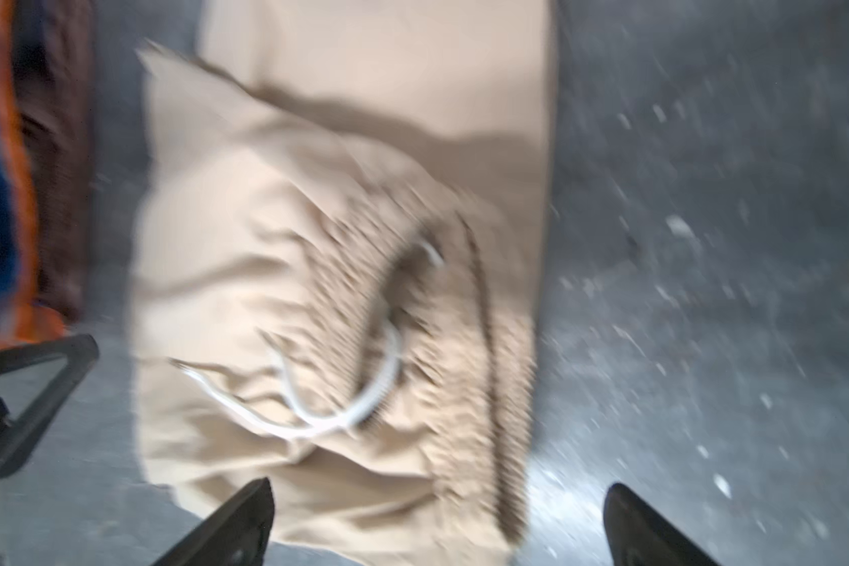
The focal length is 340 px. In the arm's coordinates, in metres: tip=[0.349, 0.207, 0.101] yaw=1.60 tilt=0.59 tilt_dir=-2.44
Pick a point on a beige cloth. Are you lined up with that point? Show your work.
Beige cloth: at (289, 211)
Spot straight below the gripper: (490, 419)
Gap right in the image ≈ -0.093 m
Gap up in the image ≈ 0.091 m
Image right, in the arm's axes = (cos(yaw), sin(yaw)) = (cos(1.60), sin(1.60)) = (-0.029, 1.000)
Image up, in the arm's axes = (-sin(yaw), cos(yaw)) = (-1.000, -0.029)
Move = gap right × image right + gap up × image up = -0.093 × (-0.029, 1.000) + 0.091 × (-1.000, -0.029) = (-0.088, -0.096) m
New position = tip + move = (0.349, 0.207) + (-0.088, -0.096) = (0.261, 0.111) m
Length of the move = √((-0.088)² + (-0.096)²) = 0.130 m
Lined up (within 0.02 m)? 0.130 ≥ 0.02, so no
